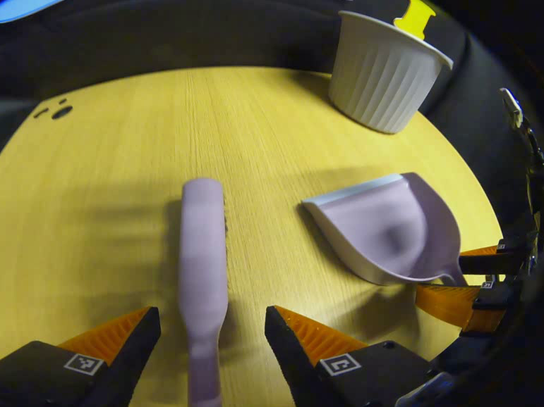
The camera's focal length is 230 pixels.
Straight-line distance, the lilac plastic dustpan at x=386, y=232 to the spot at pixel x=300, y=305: 0.143 m.
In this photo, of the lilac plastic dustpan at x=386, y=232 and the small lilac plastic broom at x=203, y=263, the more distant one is the lilac plastic dustpan.
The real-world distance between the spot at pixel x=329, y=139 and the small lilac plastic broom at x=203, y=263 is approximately 0.291 m.
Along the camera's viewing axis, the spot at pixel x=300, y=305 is 0.187 m out.
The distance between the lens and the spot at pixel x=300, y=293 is 0.194 m.
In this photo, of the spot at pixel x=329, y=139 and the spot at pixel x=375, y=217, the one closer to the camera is the spot at pixel x=375, y=217.
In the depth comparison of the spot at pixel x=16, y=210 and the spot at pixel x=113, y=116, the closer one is the spot at pixel x=16, y=210.
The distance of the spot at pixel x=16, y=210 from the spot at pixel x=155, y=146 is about 0.232 m.
